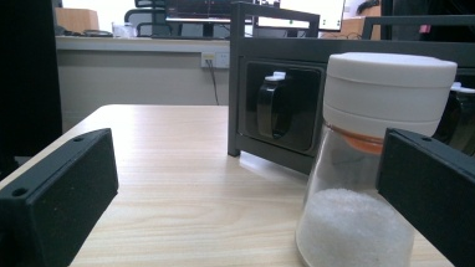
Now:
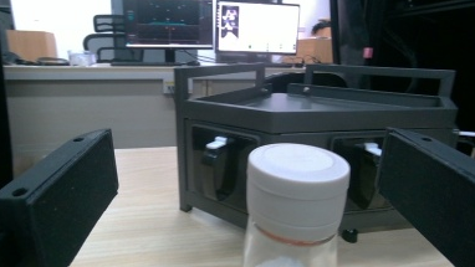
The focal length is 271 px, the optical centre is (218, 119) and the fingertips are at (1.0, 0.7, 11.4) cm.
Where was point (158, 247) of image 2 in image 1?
[208, 182]
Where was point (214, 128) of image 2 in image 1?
[272, 63]
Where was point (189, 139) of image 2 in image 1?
[243, 79]
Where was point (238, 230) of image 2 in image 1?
[289, 173]
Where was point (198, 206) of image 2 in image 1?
[248, 150]
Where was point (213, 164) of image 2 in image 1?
[271, 98]
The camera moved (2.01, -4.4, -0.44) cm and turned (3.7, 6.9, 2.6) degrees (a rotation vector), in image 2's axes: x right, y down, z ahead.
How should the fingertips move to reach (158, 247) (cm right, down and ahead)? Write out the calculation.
Same point in image 1: (208, 182)
Lens distortion: small
Without the rotation = (208, 182) rotated by (-3.7, -6.9, -2.6) degrees = (178, 203)
Parallax in y = 203 - 247 = -44 px
Pixels from centre = 203 - 119 = 84 px
Depth = (focal length * move down - pixels from centre * move ahead) / parallax = (271 * (-4.4) - 84 * (-0.44)) / (-44) = (-1192.4 - (-36.96)) / (-44) = -1155.44 / (-44) = 26.3 cm
Right of the camera = (x - centre x) * depth / focal length = (158 - 218) * 26.3 / 271 = -5.8 cm
Down from the camera = (y - centre y) * depth / focal length = (247 - 119) * 26.3 / 271 = 12.4 cm
Offset = (right, down, depth) - fingertips = (-5.8, 12.4, 26.3) - (1.0, 0.7, 11.4) = (-6.8, 11.7, 14.9) cm
Would the fingertips close on that exact spot? no
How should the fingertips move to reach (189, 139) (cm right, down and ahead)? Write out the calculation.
Same point in image 1: (243, 79)
Lens distortion: small
Without the rotation = (243, 79) rotated by (-3.7, -6.9, -2.6) degrees = (209, 97)
Parallax in y = 97 - 139 = -42 px
Pixels from centre = 97 - 119 = -22 px
Depth = (focal length * move down - pixels from centre * move ahead) / parallax = (271 * (-4.4) - (-22) * (-0.44)) / (-42) = (-1192.4 - 9.68) / (-42) = -1202.08 / (-42) = 28.6 cm
Right of the camera = (x - centre x) * depth / focal length = (189 - 218) * 28.6 / 271 = -3.1 cm
Down from the camera = (y - centre y) * depth / focal length = (139 - 119) * 28.6 / 271 = 2.1 cm
Offset = (right, down, depth) - fingertips = (-3.1, 2.1, 28.6) - (1.0, 0.7, 11.4) = (-4.1, 1.4, 17.2) cm
Would the fingertips close on that exact spot? no
